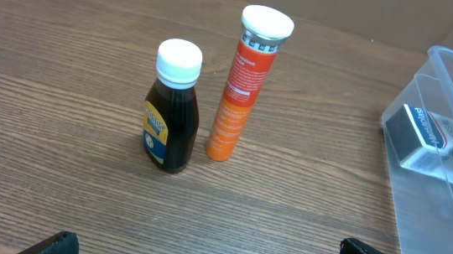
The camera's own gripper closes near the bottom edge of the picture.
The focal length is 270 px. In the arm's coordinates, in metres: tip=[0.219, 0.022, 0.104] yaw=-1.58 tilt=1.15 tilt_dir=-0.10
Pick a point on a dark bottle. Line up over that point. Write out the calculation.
Dark bottle: pixel (171, 117)
Spot straight below the gripper: below the image
Error right in the image ≈ -0.016 m
Error up in the image ≈ 0.113 m
Image right, in the arm's axes = (cos(yaw), sin(yaw)) = (cos(-1.58), sin(-1.58)) = (-0.009, -1.000)
Image up, in the arm's axes = (-sin(yaw), cos(yaw)) = (1.000, -0.009)
Move = error right × image right + error up × image up = -0.016 × (-0.009, -1.000) + 0.113 × (1.000, -0.009) = (0.113, 0.015) m
Goal = tip + move = (0.219, 0.022) + (0.113, 0.015) = (0.332, 0.037) m
Length of the move = √(0.113² + 0.015²) = 0.114 m
Lined up already (within 0.02 m)? 0.114 ≥ 0.02, so no
